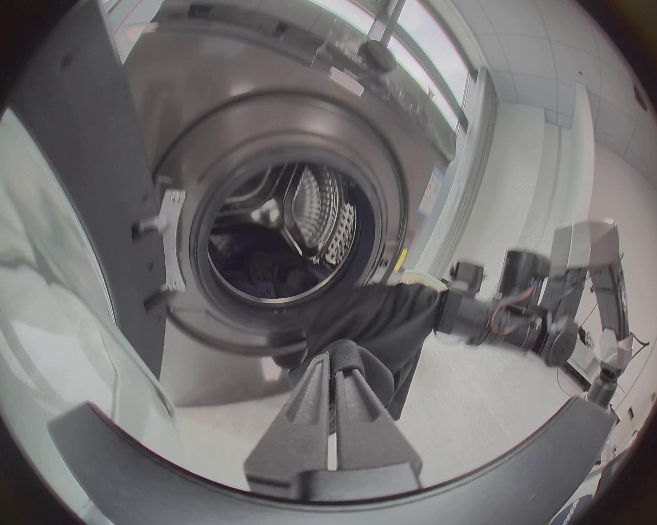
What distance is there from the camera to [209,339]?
0.250m

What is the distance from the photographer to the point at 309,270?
0.461 m

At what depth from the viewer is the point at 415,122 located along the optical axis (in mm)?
234

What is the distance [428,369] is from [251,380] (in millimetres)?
785

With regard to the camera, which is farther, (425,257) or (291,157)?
(425,257)

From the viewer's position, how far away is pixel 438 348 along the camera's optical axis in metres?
0.881

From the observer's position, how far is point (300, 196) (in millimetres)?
509

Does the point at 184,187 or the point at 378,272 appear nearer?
the point at 184,187

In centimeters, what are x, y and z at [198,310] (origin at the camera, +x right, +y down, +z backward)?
(-19.1, 7.2, -22.3)

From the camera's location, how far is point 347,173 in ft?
0.774

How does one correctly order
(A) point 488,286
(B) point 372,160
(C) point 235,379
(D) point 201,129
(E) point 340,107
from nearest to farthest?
(D) point 201,129 → (E) point 340,107 → (B) point 372,160 → (C) point 235,379 → (A) point 488,286

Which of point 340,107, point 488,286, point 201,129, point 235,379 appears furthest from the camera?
point 488,286

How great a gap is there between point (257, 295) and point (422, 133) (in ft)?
1.485

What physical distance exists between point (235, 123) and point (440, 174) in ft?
1.339

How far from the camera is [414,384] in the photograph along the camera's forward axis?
60.8 centimetres

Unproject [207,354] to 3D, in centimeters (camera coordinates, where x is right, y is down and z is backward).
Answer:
(-21.3, 16.6, -25.7)

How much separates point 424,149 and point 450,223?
1.696 metres

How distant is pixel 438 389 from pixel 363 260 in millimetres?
734

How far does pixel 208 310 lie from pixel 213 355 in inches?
4.14

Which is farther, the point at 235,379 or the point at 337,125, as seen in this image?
the point at 235,379

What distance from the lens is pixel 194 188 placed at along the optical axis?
0.158 meters

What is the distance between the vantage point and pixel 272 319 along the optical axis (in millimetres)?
324

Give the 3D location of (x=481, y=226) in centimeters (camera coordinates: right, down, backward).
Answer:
(192.5, -44.7, -176.0)
